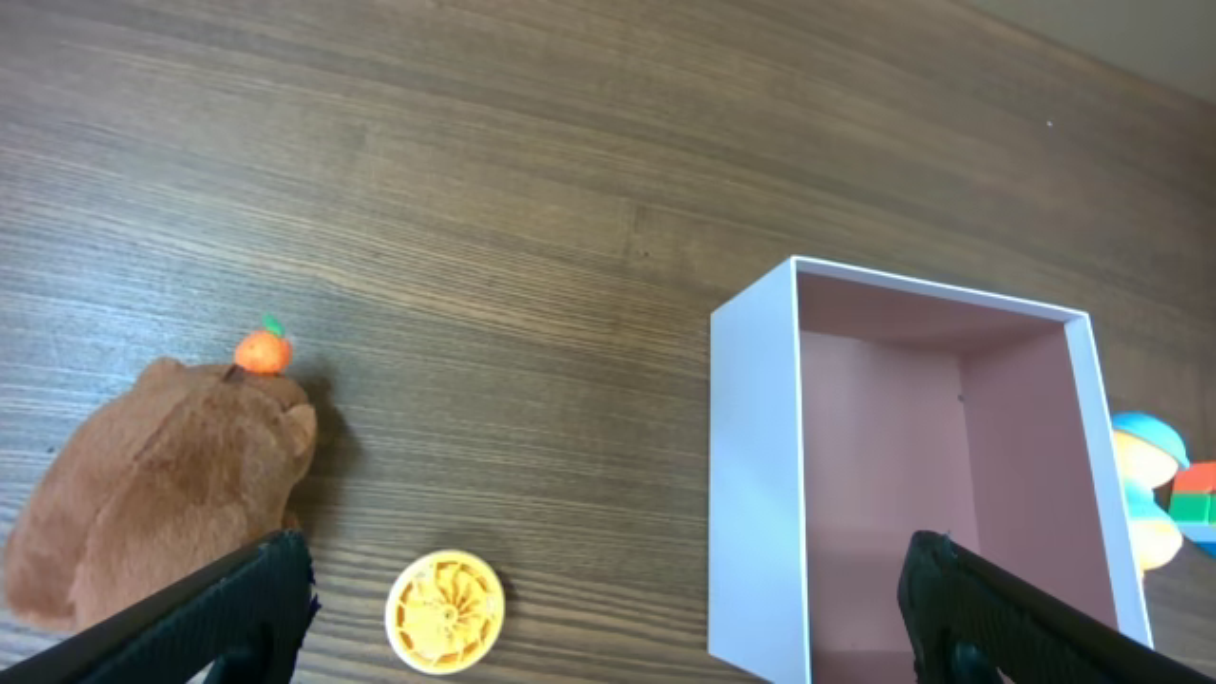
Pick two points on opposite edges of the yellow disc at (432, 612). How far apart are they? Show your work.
Physical size: about 5.2 cm
Endpoints: (384, 612), (504, 612)
Apparent size = 504 - 384 = 120 px
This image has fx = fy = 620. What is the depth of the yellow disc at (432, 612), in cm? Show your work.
Depth = focal length * physical size / apparent size = 620 * 5.2 / 120 = 26.9 cm
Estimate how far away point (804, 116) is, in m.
0.45
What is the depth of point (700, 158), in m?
0.41
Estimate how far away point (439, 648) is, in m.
0.27
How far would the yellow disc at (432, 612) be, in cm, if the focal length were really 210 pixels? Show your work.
Depth = focal length * physical size / apparent size = 210 * 5.2 / 120 = 9.1 cm
